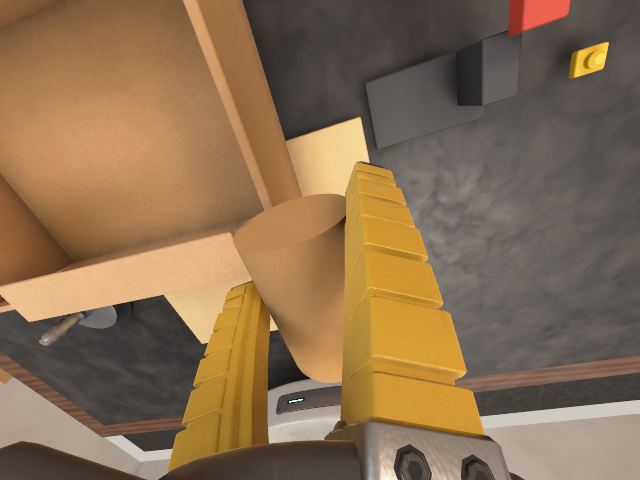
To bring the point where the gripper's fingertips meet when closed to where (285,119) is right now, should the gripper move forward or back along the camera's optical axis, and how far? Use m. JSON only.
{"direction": "forward", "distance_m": 0.145}

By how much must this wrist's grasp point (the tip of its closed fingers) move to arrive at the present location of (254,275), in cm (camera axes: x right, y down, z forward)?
(-3.9, -0.3, -2.9)

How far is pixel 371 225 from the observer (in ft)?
0.213

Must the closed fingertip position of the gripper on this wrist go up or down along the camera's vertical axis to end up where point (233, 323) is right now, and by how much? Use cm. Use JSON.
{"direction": "down", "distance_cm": 2.0}

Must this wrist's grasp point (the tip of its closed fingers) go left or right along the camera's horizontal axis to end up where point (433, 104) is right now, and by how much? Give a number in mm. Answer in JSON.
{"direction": "right", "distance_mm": 113}

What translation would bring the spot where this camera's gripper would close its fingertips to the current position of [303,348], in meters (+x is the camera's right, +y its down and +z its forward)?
(-0.018, 0.037, -0.014)

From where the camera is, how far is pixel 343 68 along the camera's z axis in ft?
0.849

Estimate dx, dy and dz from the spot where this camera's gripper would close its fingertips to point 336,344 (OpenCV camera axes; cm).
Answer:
(-0.1, 3.3, -1.8)

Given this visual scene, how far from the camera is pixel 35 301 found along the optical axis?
10.45 inches

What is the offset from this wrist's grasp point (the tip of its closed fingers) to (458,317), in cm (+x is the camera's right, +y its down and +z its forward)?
(23.4, 11.6, 28.6)

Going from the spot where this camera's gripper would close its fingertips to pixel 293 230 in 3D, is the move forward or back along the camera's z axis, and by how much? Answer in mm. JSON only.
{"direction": "back", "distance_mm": 33}

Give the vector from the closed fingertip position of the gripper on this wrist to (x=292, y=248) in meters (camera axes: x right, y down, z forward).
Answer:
(-0.020, -0.016, -0.045)

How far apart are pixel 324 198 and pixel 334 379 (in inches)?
3.94

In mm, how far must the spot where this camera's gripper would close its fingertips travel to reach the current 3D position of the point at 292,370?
461

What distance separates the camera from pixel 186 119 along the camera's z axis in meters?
0.276

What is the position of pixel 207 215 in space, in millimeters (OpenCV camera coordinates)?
(-152, -33, 328)

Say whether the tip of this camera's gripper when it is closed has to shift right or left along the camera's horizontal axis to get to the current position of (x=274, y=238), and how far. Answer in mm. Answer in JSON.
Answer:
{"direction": "left", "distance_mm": 29}

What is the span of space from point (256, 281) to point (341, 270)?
40 mm

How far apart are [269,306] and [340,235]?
2.02 inches

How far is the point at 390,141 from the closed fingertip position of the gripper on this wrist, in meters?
0.207
